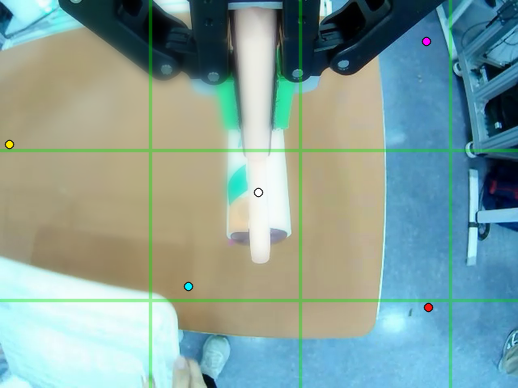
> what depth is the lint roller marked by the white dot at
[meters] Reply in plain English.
Roughly 0.159 meters from the viewpoint.
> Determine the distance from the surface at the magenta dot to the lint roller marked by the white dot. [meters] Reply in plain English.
~1.915 meters
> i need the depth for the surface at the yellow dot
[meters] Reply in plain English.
0.486 meters from the camera.
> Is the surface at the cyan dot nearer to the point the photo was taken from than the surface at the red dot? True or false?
true
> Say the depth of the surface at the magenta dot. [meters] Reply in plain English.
It's 1.464 meters away.
